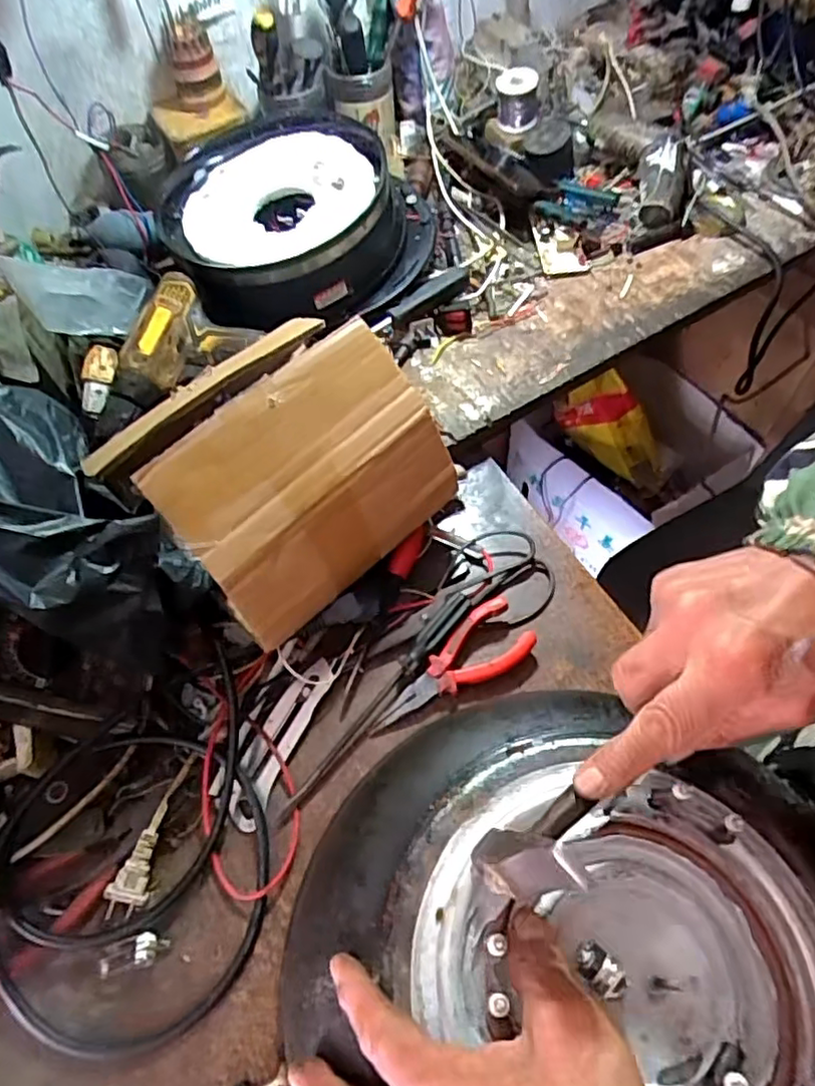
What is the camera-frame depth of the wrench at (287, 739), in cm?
48.6
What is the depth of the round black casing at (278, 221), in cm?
69.2
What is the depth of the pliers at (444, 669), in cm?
50.5
